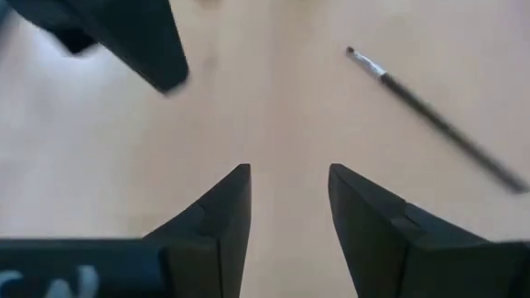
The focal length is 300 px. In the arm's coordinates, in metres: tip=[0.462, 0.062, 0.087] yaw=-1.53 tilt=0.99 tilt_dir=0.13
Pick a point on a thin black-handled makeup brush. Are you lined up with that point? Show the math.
Thin black-handled makeup brush: at (485, 160)
Spot straight below the gripper: (294, 239)
Error right in the image ≈ 0.116 m
Error up in the image ≈ 0.038 m
Image right, in the arm's axes = (cos(yaw), sin(yaw)) = (cos(-1.53), sin(-1.53)) = (0.041, -0.999)
Image up, in the arm's axes = (-sin(yaw), cos(yaw)) = (0.999, 0.041)
Move = error right * image right + error up * image up = 0.116 * (0.041, -0.999) + 0.038 * (0.999, 0.041) = (0.043, -0.114) m
Target = tip + move = (0.462, 0.062) + (0.043, -0.114) = (0.505, -0.052) m
Length of the move = sqrt(0.043^2 + (-0.114)^2) = 0.122 m
Lined up (within 0.02 m)? 0.122 >= 0.02, so no
